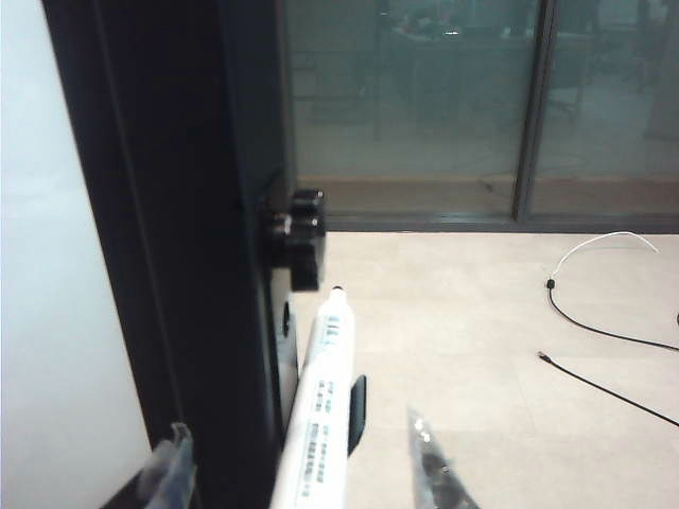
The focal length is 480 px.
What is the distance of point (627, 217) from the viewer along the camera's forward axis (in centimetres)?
211.5

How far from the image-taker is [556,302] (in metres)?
1.710

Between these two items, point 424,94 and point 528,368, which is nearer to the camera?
point 528,368

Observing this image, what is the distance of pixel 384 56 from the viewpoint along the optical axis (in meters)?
1.847

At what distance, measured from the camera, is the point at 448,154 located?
199.9 cm

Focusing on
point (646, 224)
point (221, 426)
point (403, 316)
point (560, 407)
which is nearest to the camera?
point (221, 426)

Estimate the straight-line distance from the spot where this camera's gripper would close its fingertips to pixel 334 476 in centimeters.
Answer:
1.3

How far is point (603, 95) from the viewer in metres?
1.899

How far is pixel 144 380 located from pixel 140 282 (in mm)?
30

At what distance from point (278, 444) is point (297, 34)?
1913 mm

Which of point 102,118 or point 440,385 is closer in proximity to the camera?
point 102,118

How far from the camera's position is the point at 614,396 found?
129.3 centimetres

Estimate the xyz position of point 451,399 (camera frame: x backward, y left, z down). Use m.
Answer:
(-1.285, -0.281, 0.389)

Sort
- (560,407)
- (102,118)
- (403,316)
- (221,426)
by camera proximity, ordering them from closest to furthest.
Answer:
(102,118) → (221,426) → (560,407) → (403,316)

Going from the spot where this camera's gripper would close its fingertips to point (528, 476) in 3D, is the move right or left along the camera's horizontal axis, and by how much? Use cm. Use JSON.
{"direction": "right", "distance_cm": 41.1}

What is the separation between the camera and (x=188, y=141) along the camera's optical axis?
79mm

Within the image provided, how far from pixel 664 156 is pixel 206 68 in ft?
7.822

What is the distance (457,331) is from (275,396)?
4.966 ft

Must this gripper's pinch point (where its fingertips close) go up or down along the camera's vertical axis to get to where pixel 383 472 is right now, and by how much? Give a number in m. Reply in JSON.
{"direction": "down", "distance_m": 0.454}

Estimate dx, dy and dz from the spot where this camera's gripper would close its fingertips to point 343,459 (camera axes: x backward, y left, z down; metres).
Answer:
(-0.013, -0.008, 0.009)

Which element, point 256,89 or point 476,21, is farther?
point 476,21

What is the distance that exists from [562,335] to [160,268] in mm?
1638

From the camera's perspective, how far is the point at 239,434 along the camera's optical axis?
0.110 meters

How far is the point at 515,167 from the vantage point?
202.7cm

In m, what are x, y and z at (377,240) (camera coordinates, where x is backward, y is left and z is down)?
(-2.168, -0.142, -0.058)

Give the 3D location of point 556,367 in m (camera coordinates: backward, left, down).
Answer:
(-1.399, -0.608, 0.330)
